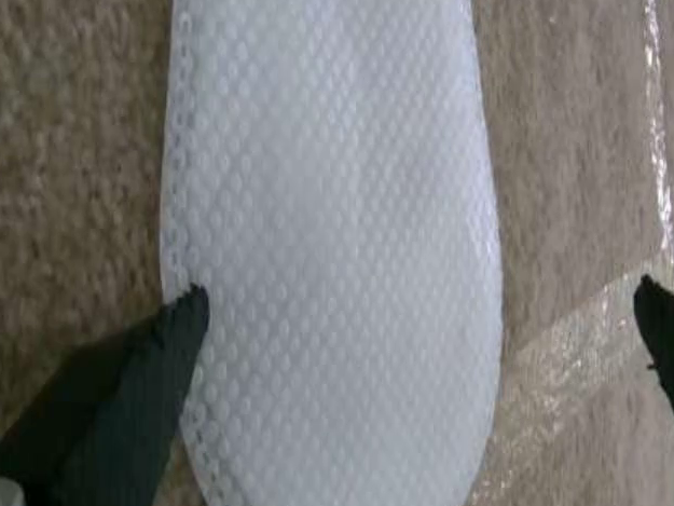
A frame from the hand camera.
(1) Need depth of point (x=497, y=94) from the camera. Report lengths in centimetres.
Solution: I'd say 24.5cm.
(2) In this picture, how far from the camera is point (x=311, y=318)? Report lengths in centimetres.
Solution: Somewhere near 15.6cm.
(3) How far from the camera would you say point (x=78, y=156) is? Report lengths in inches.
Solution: I'd estimate 4.8in.
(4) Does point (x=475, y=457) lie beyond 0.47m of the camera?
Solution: no
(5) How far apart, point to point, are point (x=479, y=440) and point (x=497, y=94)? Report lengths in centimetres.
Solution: About 12.1cm apart.
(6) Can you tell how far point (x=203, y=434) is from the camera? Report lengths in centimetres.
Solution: It's 13.7cm away.
